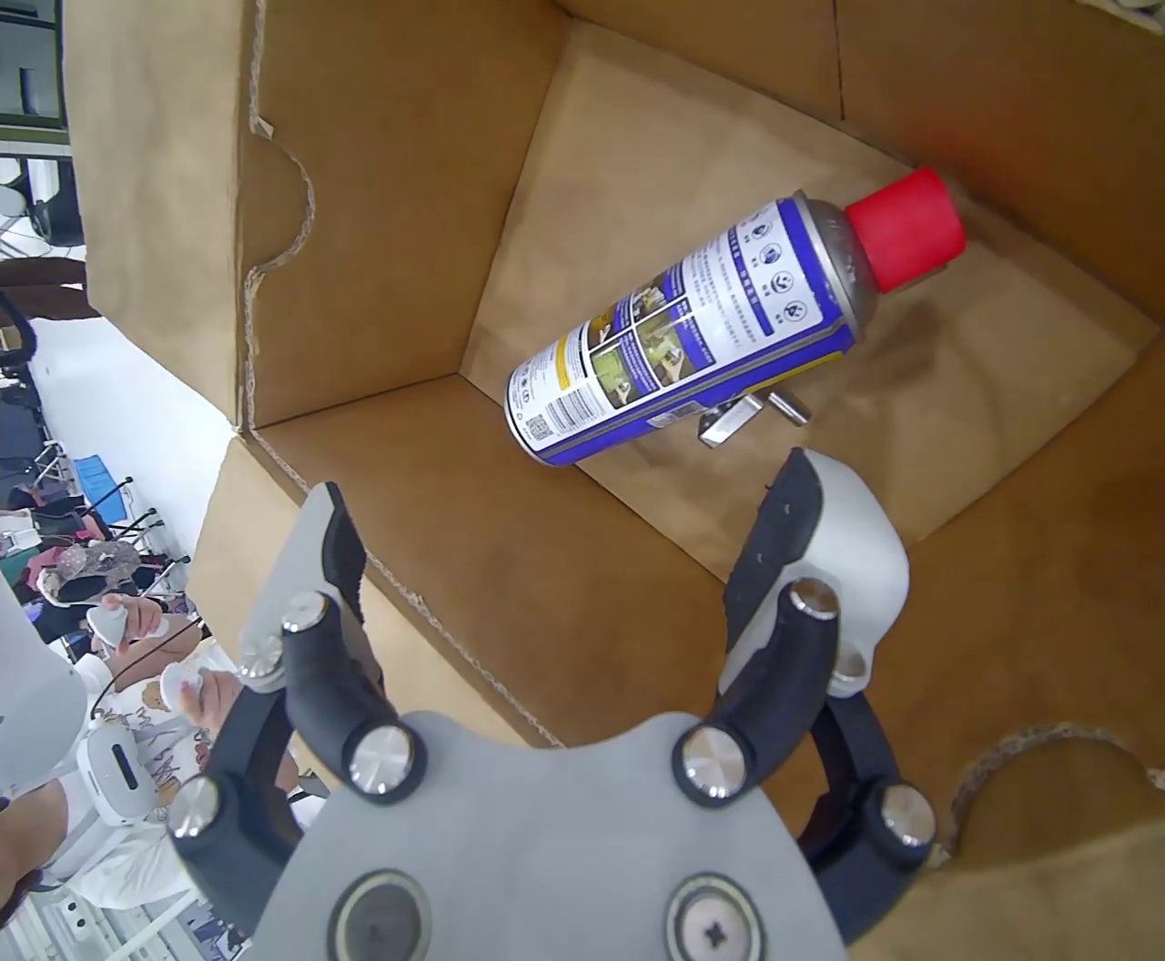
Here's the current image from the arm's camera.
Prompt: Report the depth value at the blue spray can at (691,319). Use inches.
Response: 6.6 in

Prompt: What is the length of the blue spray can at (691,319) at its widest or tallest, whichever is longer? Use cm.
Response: 19.6 cm

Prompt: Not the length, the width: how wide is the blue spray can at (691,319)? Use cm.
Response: 6.1 cm

